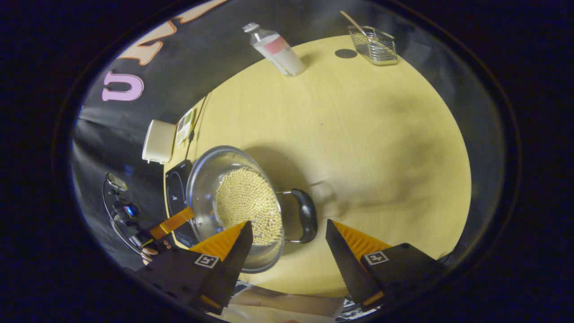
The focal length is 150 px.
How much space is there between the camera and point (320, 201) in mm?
225

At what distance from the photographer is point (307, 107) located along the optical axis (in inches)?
10.11

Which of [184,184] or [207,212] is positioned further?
[184,184]

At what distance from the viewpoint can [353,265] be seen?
0.065 meters

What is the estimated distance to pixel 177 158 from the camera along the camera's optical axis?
53.3cm

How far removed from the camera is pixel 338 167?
8.61 inches

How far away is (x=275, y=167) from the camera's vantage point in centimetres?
27.3

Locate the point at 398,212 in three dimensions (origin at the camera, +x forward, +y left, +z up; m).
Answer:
(0.162, -0.172, -0.083)

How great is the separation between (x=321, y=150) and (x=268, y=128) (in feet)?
0.417

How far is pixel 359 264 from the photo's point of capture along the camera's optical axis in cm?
6.2

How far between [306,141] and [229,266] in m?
0.233

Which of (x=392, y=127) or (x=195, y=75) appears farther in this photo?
(x=195, y=75)

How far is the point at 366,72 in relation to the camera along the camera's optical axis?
20.3cm

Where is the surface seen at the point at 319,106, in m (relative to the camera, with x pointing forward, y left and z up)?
(0.246, -0.059, 0.127)

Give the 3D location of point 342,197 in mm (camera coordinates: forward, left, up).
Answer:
(209, -87, -58)

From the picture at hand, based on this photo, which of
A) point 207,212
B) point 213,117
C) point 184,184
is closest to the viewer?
point 207,212

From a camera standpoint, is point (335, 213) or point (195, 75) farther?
point (195, 75)

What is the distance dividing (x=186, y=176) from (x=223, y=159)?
0.655ft

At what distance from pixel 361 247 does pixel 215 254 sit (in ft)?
0.357

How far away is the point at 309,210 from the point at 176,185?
0.488 metres

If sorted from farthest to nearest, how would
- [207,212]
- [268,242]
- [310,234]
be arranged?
[207,212], [268,242], [310,234]

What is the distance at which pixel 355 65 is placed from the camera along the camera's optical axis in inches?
8.41

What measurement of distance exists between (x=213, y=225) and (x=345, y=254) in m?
0.347
